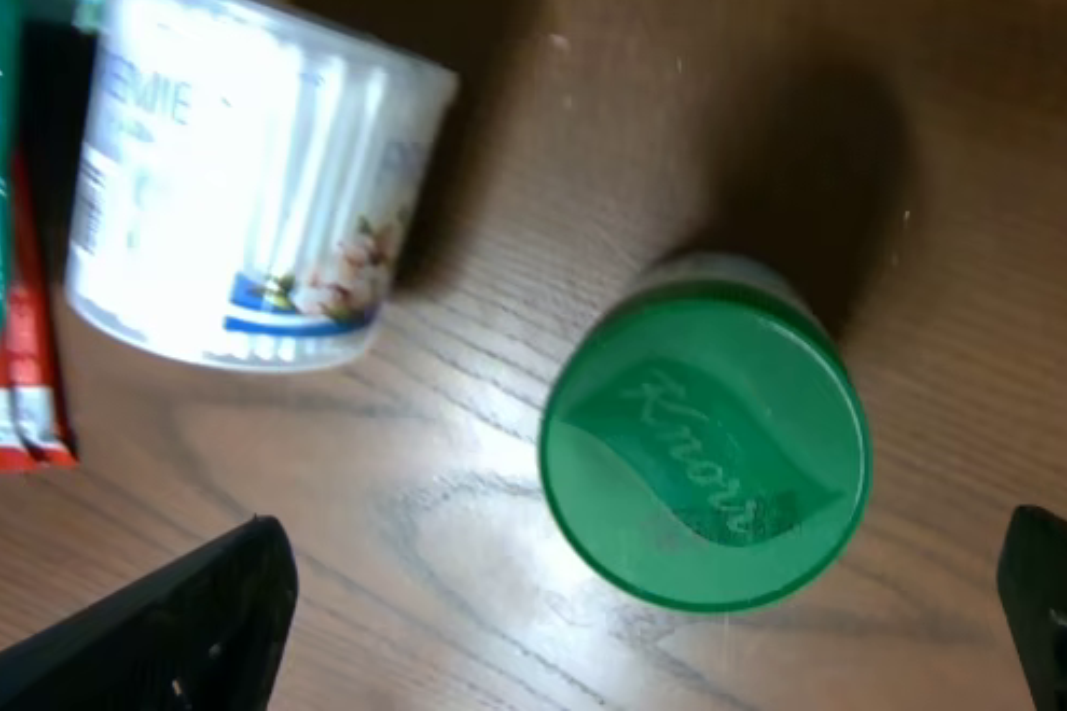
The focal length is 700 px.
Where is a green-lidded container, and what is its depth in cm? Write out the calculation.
Location: (705, 431)
Endpoints: (593, 329), (829, 565)
Apparent span = √((829 − 593)² + (565 − 329)²) = 334 px
Real span ≈ 6.5 cm
Depth = focal length × real span ÷ apparent span = 700 × 6.5 ÷ 334 = 13.6 cm
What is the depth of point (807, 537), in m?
0.14
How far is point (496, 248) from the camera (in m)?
0.22
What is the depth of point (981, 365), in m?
0.21
